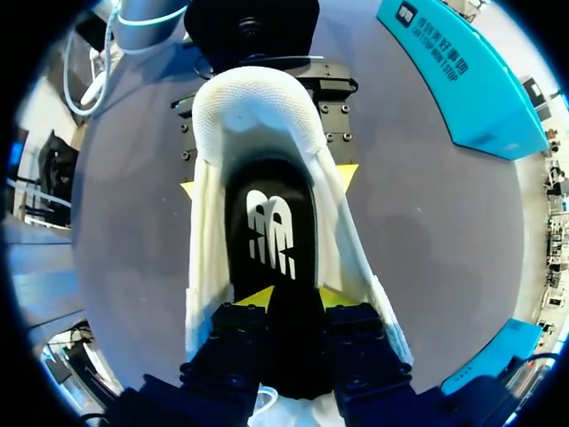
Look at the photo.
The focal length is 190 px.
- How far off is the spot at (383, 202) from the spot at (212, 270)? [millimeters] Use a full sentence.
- The actual distance between the spot at (212, 270) and the spot at (383, 202) is close to 154 millimeters.
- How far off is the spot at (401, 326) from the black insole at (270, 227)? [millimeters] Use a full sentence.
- The actual distance between the black insole at (270, 227) and the spot at (401, 326) is close to 179 millimeters.
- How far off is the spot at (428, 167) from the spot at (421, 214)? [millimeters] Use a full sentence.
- The actual distance between the spot at (421, 214) and the spot at (428, 167) is close to 58 millimeters.
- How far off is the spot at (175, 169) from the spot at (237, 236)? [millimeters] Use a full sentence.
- The actual distance between the spot at (237, 236) and the spot at (175, 169) is close to 113 millimeters.
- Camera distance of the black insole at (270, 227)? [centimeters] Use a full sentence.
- The camera sees the black insole at (270, 227) at a depth of 12.0 centimeters.
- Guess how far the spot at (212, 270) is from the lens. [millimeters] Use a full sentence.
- Relative to the camera, the spot at (212, 270) sits at a depth of 84 millimeters.
